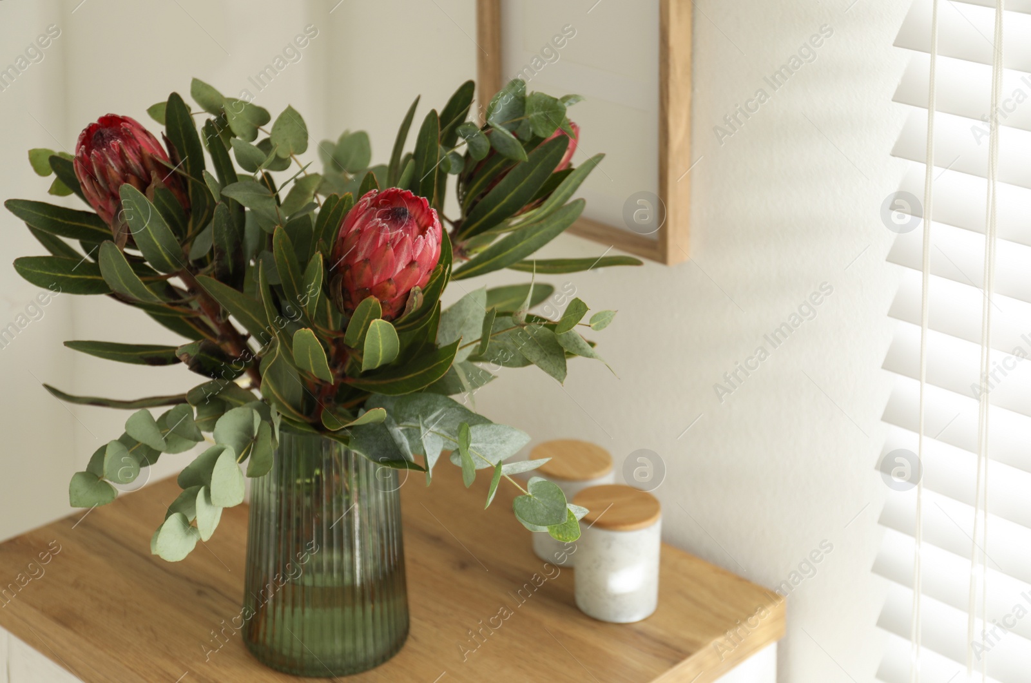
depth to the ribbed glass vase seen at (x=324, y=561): 54.8 in.
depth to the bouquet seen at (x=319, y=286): 47.2 in.
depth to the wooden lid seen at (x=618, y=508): 59.7 in.
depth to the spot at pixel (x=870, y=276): 56.6 in.
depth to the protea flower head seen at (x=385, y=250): 46.4 in.
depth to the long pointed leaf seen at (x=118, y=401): 53.4 in.
